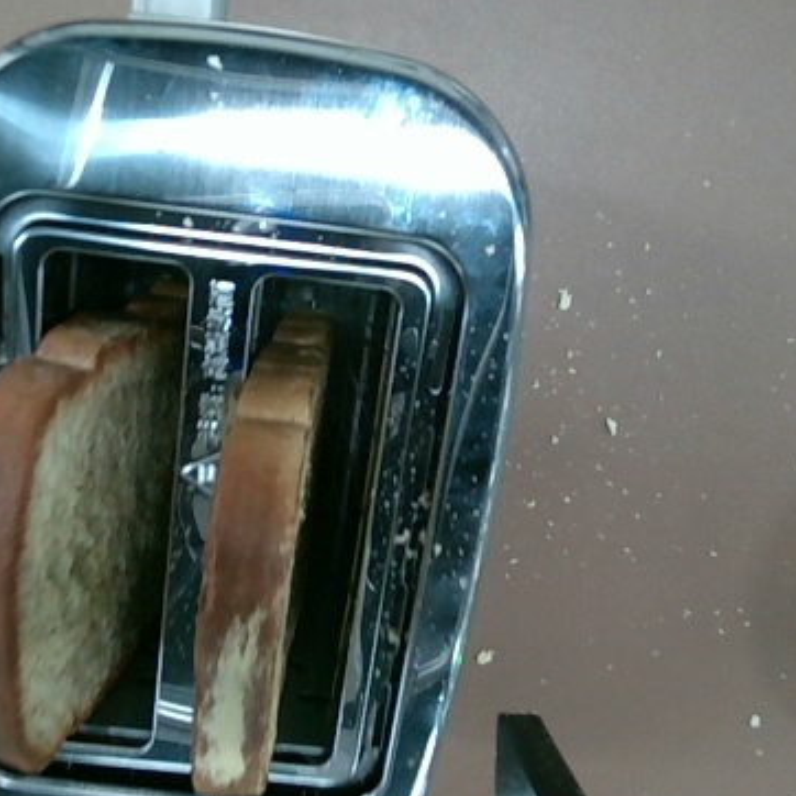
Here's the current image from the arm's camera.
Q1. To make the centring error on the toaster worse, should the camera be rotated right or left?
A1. right

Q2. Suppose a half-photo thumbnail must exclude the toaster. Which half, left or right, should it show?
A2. right

